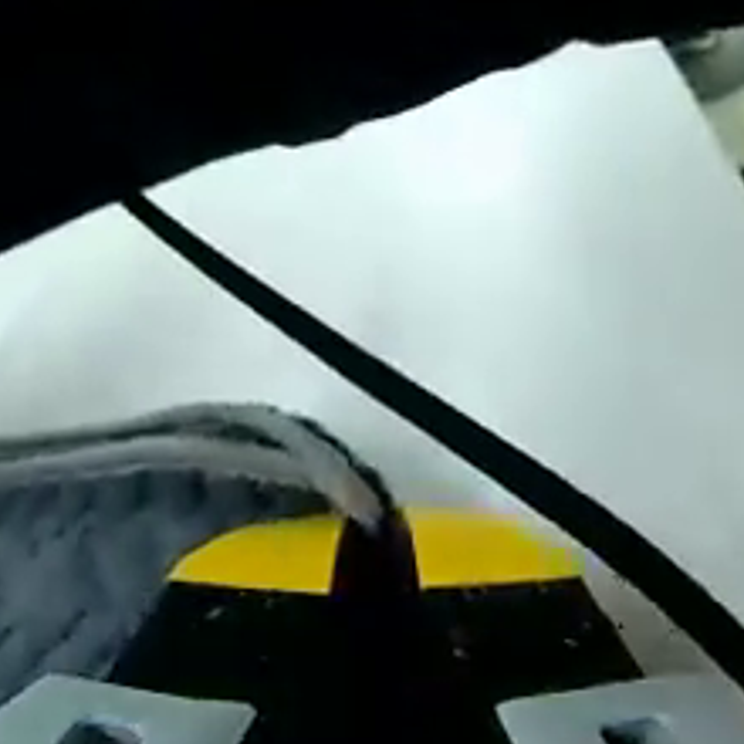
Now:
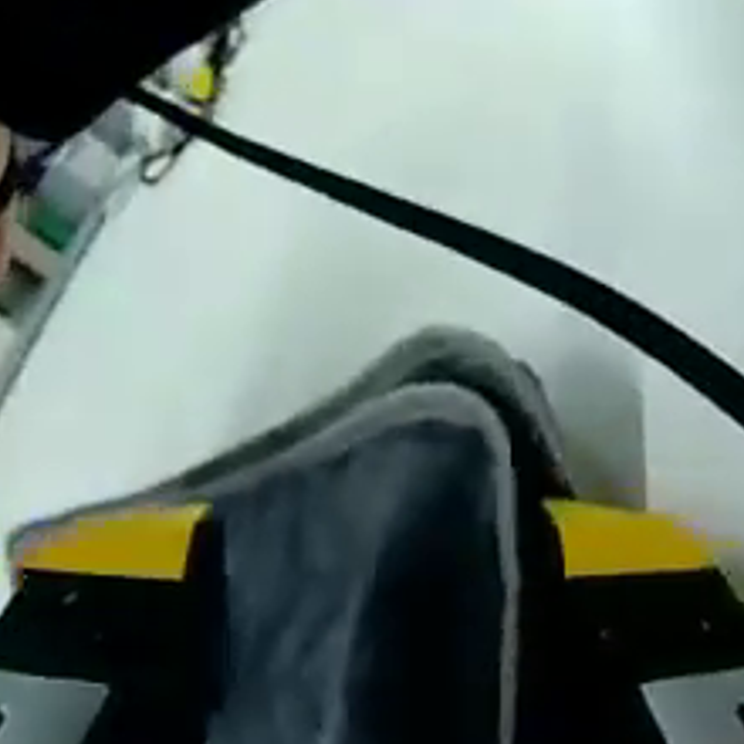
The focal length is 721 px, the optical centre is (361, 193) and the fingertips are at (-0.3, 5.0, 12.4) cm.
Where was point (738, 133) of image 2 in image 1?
[633, 252]
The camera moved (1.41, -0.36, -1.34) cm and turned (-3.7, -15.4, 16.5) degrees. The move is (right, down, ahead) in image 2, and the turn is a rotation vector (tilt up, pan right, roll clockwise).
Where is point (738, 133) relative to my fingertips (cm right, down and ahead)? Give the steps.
Same point in image 1: (633, 252)
Lens distortion: too large to triangulate
Estimated depth ≈ 15.6 cm
Right of the camera ≈ 9.1 cm
Down from the camera ≈ -1.4 cm
From the fingertips = (right, down, depth) - fingertips = (9.1, -1.4, 15.6) - (-0.3, 5.0, 12.4) = (9.4, -6.4, 3.2) cm
If I closed now, would that point be between the fingertips? no
